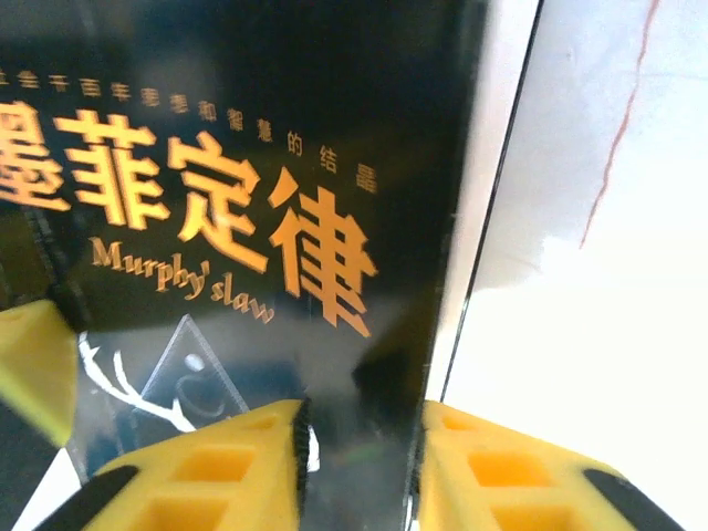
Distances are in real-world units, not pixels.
point-to-point distance the spot at x=86, y=134–the spot at x=324, y=329:
2.7 inches
point-to-point distance the spot at x=667, y=299–the spot at x=456, y=356:
2.0 inches
point-to-point distance the spot at x=365, y=103–the spot at x=617, y=431:
4.3 inches
camera-nearest of the spot at x=620, y=33 and the spot at x=617, y=431:
the spot at x=620, y=33
depth to the spot at x=667, y=299:
3.7 inches
viewer distance to the spot at x=365, y=103:
2.9 inches
